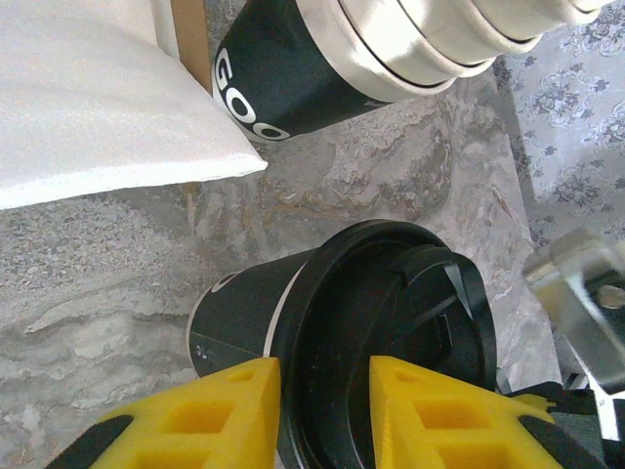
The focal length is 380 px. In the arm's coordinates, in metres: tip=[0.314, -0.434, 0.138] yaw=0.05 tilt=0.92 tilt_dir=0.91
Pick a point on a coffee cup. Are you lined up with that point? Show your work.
Coffee cup: pixel (387, 317)
Spot straight below the gripper: (322, 379)
Offset right in the image ~ 0.015 m
Offset up in the image ~ 0.014 m
Image right, in the arm's axes = (cos(yaw), sin(yaw)) = (cos(0.05), sin(0.05)) = (0.999, 0.050)
Image up, in the arm's axes = (-sin(yaw), cos(yaw)) = (-0.050, 0.999)
Move = offset right * image right + offset up * image up = 0.015 * (0.999, 0.050) + 0.014 * (-0.050, 0.999) = (0.014, 0.015) m
New position = tip + move = (0.314, -0.434) + (0.014, 0.015) = (0.328, -0.419) m
Length of the move = sqrt(0.014**2 + 0.015**2) = 0.021 m
Lined up (within 0.02 m)? 0.021 >= 0.02, so no
